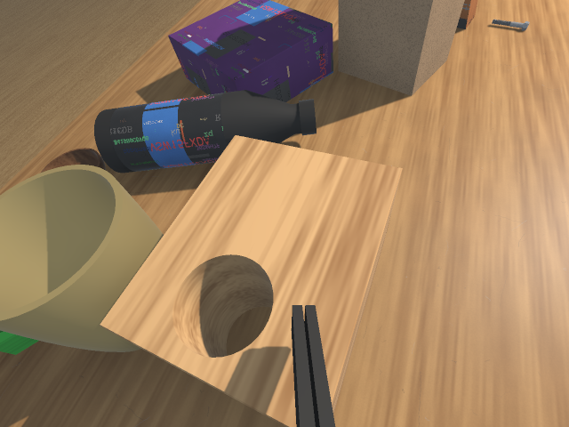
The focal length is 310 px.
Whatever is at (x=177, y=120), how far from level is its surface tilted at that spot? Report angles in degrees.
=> about 30 degrees
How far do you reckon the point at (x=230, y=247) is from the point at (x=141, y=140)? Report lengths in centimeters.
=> about 16.7 centimeters
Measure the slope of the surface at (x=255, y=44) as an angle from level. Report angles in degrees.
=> about 0 degrees
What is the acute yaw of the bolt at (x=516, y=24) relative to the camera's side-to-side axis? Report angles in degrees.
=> about 37 degrees
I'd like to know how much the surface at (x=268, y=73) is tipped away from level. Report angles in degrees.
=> about 90 degrees
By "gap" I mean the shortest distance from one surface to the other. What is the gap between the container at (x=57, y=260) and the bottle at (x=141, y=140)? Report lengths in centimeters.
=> about 7.3 centimeters
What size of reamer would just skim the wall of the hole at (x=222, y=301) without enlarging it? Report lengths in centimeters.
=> about 4.6 centimeters
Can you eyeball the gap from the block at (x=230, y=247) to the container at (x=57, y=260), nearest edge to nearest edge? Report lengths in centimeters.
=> about 0.7 centimeters
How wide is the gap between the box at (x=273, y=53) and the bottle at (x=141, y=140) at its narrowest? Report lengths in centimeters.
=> about 0.6 centimeters
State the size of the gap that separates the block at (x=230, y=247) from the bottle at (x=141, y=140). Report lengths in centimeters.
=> about 4.1 centimeters
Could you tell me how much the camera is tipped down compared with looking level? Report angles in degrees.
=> about 54 degrees
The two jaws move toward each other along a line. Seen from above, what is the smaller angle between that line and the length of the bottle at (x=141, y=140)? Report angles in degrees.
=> about 1 degree
